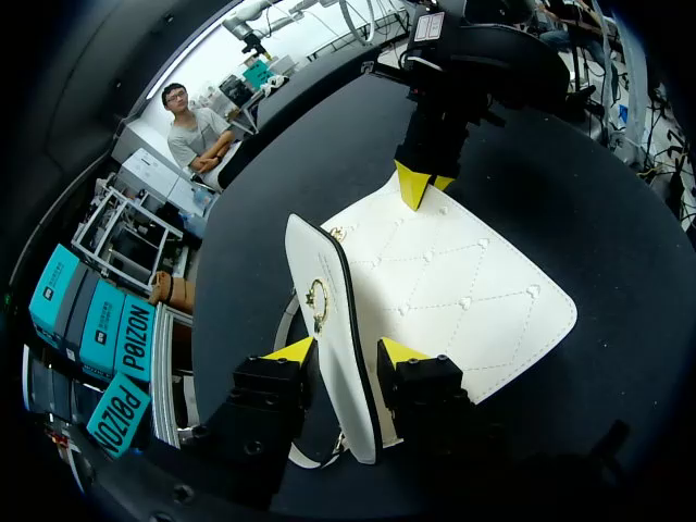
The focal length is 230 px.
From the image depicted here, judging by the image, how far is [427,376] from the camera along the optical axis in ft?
0.23

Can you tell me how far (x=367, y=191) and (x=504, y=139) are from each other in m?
0.18

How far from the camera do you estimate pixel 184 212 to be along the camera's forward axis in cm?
326.8

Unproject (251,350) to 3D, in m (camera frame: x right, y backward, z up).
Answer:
(-0.122, -0.260, -0.117)

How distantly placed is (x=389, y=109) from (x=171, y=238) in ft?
13.98

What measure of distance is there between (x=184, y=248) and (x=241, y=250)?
4.08 metres

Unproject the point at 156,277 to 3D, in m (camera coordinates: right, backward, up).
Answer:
(-0.857, -0.765, -0.084)

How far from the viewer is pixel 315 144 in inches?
16.61

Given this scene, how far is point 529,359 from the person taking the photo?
9.9 centimetres

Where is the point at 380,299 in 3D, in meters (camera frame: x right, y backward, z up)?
(0.023, -0.158, -0.028)

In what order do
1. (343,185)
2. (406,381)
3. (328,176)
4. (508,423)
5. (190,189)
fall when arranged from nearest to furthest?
1. (406,381)
2. (508,423)
3. (343,185)
4. (328,176)
5. (190,189)

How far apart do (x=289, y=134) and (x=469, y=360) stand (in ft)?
2.11

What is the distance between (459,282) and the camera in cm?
14.7

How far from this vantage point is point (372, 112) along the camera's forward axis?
1.205 ft

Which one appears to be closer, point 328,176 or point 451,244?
point 451,244

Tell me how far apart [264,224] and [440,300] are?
1.074ft

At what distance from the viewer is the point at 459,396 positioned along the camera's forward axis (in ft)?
0.21

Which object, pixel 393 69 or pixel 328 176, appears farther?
pixel 328 176

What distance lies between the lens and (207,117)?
1.23m

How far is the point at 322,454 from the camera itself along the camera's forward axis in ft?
0.50

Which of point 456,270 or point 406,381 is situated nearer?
point 406,381

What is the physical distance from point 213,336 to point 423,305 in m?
0.35

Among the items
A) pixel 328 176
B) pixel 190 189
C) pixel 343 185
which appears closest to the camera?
pixel 343 185
